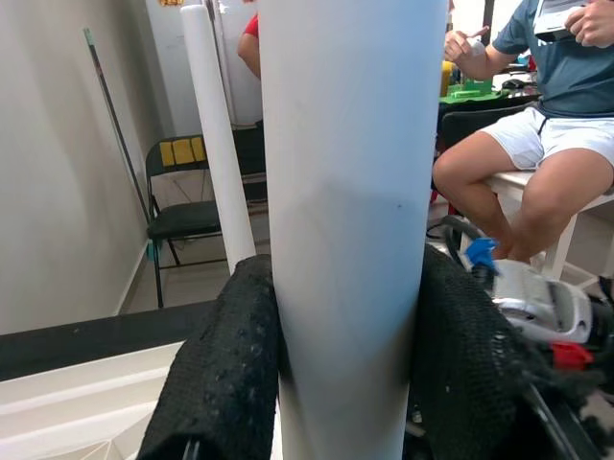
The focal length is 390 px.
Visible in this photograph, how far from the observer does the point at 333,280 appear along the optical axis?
6.7 cm

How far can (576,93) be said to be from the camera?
1.019 meters

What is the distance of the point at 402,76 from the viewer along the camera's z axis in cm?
6.0

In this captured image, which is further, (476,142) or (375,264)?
(476,142)

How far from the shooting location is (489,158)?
1.160m

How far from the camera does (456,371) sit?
6.1 centimetres

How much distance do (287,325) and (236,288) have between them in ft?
0.040

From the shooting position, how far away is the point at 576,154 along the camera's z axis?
0.980m

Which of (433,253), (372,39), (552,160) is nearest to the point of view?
(372,39)

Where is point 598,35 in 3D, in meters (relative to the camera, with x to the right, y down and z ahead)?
(0.639, -0.434, 0.845)

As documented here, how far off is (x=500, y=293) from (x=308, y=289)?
0.257m

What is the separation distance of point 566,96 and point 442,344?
1.249 m

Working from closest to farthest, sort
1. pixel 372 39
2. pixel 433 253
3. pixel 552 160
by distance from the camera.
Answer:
pixel 372 39, pixel 433 253, pixel 552 160

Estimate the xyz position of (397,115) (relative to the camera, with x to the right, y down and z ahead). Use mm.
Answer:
(14, -19, 62)

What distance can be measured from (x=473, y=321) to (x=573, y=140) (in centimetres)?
119.2

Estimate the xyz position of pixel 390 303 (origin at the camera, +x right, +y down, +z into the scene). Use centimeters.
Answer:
(1.5, 1.3, 7.0)

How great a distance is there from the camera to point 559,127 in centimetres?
106.0

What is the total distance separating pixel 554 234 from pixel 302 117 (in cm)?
120.6

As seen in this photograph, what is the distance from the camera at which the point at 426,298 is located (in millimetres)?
75

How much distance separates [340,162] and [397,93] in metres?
0.014

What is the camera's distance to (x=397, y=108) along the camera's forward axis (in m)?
0.061

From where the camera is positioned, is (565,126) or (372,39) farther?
(565,126)

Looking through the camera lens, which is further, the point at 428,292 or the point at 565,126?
the point at 565,126
